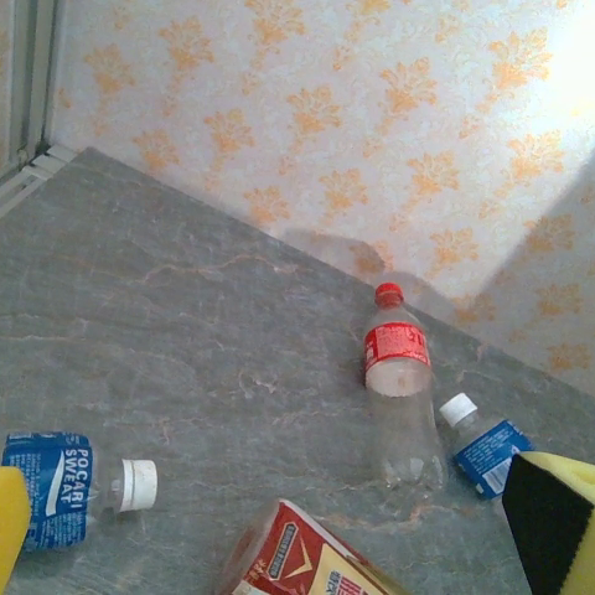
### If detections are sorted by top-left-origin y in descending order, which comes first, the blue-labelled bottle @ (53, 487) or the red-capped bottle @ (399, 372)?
the blue-labelled bottle

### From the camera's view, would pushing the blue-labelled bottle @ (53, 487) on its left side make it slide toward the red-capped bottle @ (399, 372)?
yes

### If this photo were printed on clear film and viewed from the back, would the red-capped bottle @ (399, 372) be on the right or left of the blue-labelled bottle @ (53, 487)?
left

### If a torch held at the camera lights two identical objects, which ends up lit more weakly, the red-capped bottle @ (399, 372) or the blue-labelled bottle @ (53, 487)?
the red-capped bottle

